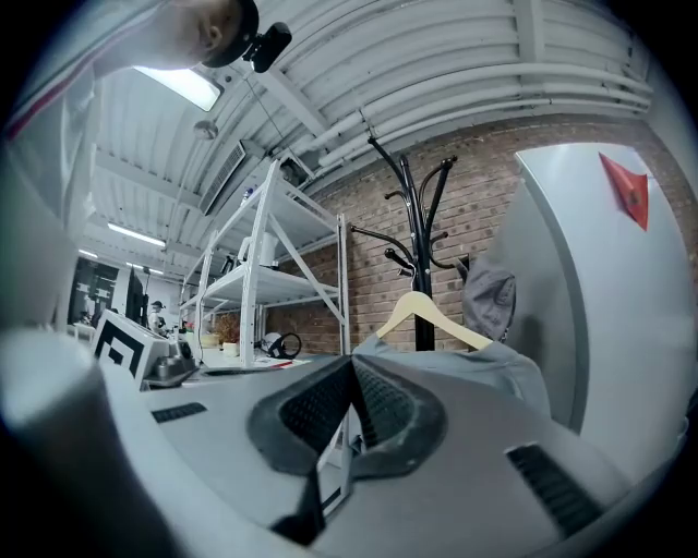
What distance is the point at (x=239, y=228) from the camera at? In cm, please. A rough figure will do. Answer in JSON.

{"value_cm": 104}

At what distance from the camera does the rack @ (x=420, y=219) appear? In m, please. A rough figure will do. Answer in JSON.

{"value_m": 0.43}

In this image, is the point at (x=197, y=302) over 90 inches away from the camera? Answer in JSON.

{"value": false}

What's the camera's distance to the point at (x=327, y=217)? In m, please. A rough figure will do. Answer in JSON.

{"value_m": 1.08}

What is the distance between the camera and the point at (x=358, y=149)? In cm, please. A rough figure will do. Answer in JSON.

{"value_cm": 113}

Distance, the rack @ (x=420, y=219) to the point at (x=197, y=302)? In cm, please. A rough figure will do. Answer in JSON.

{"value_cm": 159}

